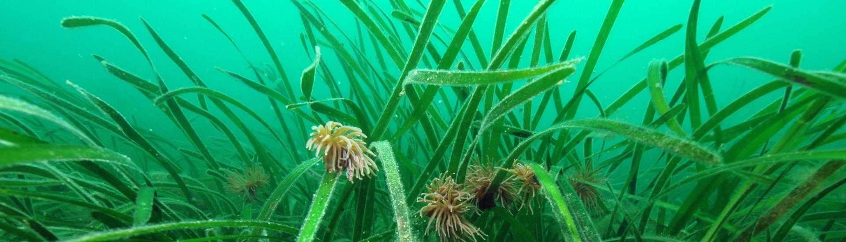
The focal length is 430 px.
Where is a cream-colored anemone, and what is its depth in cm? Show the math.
Position in the image: (342, 149)
Edge pixels: (311, 128), (377, 170)
Size in the image = √((377 − 311)² + (170 − 128)²) = 78 px
True size ≈ 4.4 cm
Distance = focal length × true size / size in the image = 430 × 4.4 / 78 = 24.3 cm
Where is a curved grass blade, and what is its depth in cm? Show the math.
Position in the image: (480, 75)
Edge pixels: (405, 79), (580, 59)
Size in the image = √((580 − 405)² + (79 − 59)²) = 176 px
True size ≈ 8.7 cm
Distance = focal length × true size / size in the image = 430 × 8.7 / 176 = 21.3 cm
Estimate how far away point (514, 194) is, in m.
0.276
